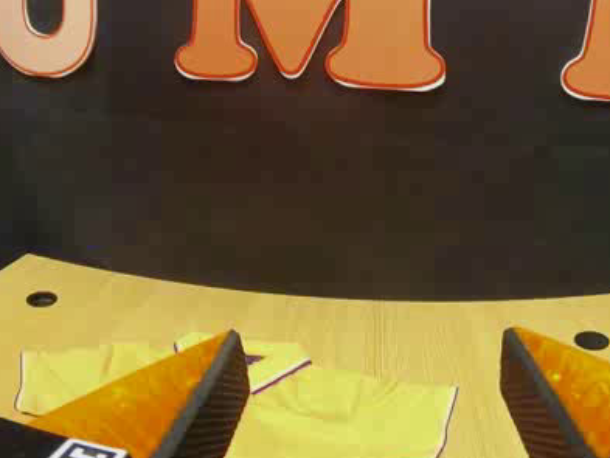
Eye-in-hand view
The surface at column 92, row 100 sits 26.3 in from the camera.
The picture puts the table near column 454, row 325 at a depth of 26.5 in.
The camera is separated from the surface at column 180, row 78 by 24.5 in.
Out of the surface at column 582, row 41 and the surface at column 381, row 204, the one further from the camera is the surface at column 381, row 204.
Seen from the camera, the surface at column 264, row 131 lies at a depth of 25.2 in.
The camera is separated from the surface at column 253, row 53 by 22.9 in.
